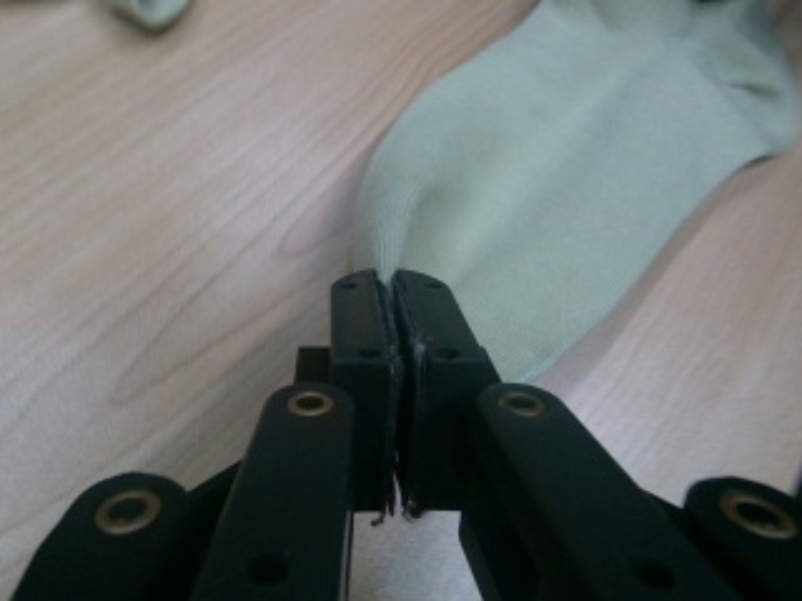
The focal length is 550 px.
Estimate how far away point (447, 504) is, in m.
0.079
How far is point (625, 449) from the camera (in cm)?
12.5
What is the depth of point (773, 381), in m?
0.138
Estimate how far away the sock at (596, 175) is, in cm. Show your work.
Real size ≈ 7.5 cm
Endpoints: (483, 53), (661, 246)
Size in pixels = √((661 - 483)² + (246 - 53)²) = 263 px
Distance from the camera = focal length × real size / size in pixels = 550 × 7.5 / 263 = 15.7 cm
